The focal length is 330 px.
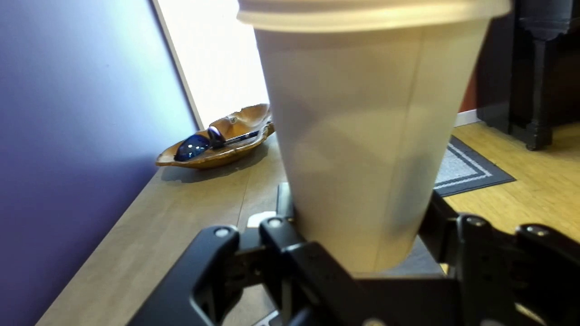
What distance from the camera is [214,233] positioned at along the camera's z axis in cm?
11.4

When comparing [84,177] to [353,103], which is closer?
[353,103]

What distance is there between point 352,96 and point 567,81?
215.0 cm

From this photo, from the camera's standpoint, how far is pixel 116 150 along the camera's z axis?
634 millimetres

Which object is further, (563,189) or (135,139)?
(563,189)

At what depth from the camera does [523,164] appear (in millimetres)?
1650

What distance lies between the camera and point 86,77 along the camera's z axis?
1.926ft

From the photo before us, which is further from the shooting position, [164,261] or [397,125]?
[164,261]

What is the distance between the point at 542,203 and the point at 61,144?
5.421 feet

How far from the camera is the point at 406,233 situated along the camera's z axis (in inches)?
5.23

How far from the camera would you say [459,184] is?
1.674 meters

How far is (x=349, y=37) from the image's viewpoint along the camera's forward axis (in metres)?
0.071

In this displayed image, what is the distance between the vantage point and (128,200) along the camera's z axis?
2.095ft

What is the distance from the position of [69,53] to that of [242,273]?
23.89 inches

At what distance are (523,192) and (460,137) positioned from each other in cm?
67.8

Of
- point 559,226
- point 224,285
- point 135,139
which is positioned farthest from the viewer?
point 559,226

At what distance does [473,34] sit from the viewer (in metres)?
0.076

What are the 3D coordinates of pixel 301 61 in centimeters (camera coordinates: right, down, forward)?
(0.2, -2.5, 7.9)

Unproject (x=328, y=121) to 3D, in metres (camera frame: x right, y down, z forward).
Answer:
(0.010, -0.012, 0.089)

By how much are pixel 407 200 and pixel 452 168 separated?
190.1cm

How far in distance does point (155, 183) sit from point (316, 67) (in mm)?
664

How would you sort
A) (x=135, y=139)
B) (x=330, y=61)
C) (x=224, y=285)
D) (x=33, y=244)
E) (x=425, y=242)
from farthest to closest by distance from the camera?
(x=135, y=139), (x=33, y=244), (x=425, y=242), (x=224, y=285), (x=330, y=61)

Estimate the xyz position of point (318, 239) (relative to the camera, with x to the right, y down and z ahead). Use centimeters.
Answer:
(1.0, 3.0, 13.2)
